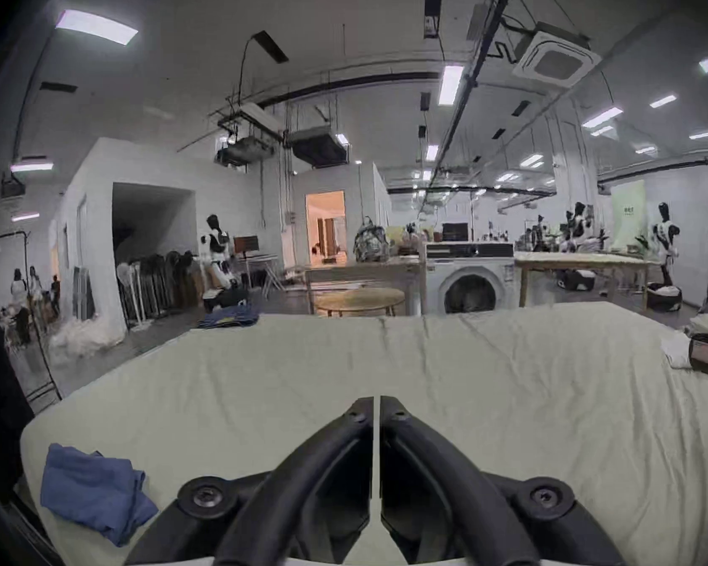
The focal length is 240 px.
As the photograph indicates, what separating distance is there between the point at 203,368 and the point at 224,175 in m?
5.916

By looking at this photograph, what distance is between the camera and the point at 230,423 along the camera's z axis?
359 mm

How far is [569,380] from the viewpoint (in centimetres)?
34.7

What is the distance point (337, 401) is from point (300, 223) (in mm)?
6690

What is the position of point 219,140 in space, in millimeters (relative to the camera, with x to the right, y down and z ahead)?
(-3527, -3703, 4924)

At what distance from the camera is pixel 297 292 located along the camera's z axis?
484.7 centimetres

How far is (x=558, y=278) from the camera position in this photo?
10.817ft

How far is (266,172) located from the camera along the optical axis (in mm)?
5824

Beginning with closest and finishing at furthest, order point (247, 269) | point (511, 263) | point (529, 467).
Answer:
point (529, 467)
point (511, 263)
point (247, 269)

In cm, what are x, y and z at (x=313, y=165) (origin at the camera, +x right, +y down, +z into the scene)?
(-113.7, -321.9, 601.8)

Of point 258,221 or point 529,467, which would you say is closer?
point 529,467

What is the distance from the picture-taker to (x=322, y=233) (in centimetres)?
716.0

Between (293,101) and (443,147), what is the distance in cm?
460.0

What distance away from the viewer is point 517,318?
2.419 feet

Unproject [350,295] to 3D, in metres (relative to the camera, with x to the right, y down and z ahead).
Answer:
(-0.029, 0.104, 2.012)

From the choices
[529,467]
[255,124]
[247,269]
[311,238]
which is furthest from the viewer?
[311,238]

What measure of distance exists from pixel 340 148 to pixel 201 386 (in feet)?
20.008

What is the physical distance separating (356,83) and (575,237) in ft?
15.216

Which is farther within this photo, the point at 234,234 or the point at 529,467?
the point at 234,234

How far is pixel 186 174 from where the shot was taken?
150.33 inches

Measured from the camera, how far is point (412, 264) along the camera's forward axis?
1490 mm

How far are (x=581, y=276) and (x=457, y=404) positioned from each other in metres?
4.350

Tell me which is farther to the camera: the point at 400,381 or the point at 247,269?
the point at 247,269
